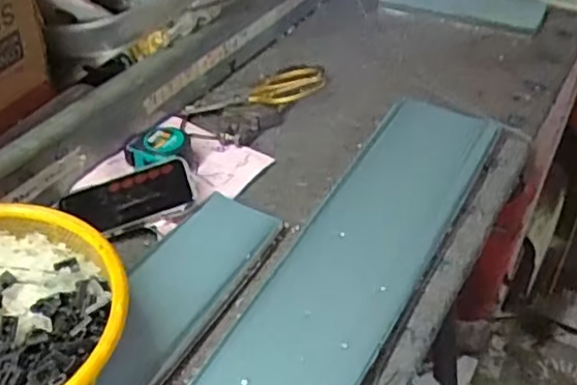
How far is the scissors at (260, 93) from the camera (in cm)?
85.9
